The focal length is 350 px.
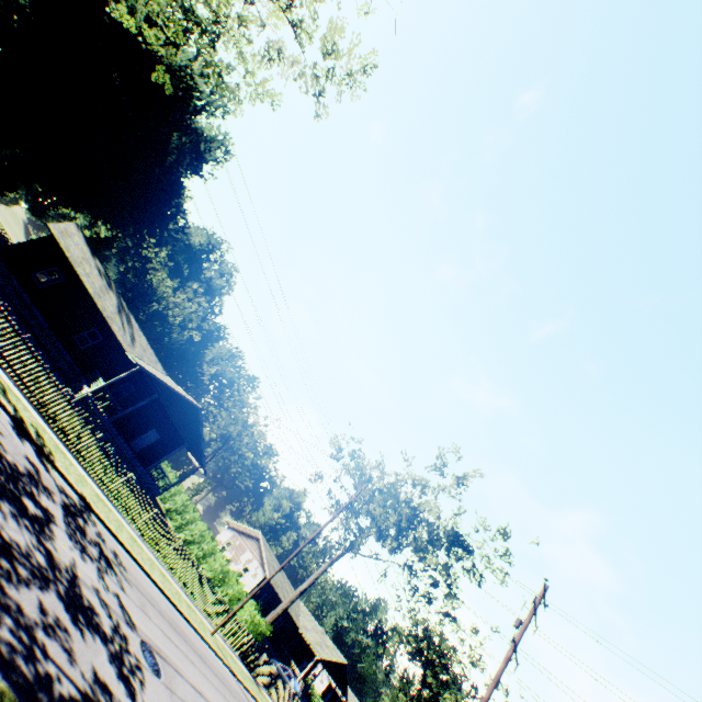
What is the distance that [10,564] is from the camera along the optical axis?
247 inches

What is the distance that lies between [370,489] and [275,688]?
15714mm

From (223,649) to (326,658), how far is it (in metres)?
28.3

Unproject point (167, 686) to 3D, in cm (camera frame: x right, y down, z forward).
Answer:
(-494, 902, 945)

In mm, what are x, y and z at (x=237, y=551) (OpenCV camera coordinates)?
(-13898, 24506, 42969)

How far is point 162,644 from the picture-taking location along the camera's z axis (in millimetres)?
11133

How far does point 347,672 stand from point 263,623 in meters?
29.1

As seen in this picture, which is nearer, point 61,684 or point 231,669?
point 61,684

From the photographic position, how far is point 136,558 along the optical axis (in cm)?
1412

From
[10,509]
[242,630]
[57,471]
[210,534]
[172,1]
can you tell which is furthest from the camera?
[210,534]

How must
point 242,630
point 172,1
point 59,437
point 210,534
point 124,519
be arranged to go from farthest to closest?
point 210,534 → point 242,630 → point 172,1 → point 124,519 → point 59,437

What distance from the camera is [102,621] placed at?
8.23 m

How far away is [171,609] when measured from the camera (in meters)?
14.8

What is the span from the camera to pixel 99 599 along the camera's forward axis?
880cm

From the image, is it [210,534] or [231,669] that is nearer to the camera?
[231,669]

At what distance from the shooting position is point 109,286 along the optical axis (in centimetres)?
3047

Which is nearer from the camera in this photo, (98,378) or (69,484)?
(69,484)

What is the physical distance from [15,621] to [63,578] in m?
2.60

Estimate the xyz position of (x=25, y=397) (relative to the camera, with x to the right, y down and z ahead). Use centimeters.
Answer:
(-1234, 177, 1332)

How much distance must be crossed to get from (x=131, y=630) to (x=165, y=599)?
20.9ft

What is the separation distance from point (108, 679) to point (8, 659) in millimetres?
2988

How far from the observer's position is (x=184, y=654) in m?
12.6

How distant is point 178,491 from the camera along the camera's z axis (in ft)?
124
